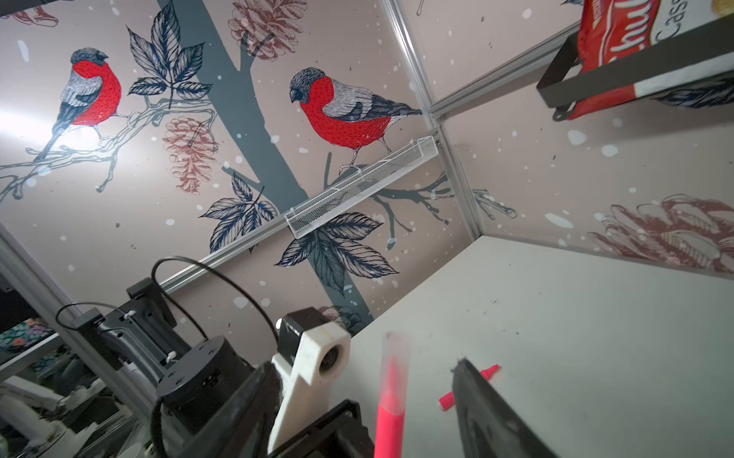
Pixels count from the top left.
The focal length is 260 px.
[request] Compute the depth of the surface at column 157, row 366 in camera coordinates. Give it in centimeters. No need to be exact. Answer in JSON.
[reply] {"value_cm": 31}
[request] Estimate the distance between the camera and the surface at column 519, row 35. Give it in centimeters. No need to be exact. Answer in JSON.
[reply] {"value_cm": 52}
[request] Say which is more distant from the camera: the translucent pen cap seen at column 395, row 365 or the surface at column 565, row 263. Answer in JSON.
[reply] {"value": "surface at column 565, row 263"}
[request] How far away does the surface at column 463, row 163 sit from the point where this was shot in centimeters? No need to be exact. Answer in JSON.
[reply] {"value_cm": 83}
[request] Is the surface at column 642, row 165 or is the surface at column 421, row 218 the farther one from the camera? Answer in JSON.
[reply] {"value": "surface at column 421, row 218"}
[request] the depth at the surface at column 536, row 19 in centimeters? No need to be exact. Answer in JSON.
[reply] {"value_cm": 49}
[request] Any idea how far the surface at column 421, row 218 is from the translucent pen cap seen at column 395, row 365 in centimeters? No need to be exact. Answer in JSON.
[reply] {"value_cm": 74}
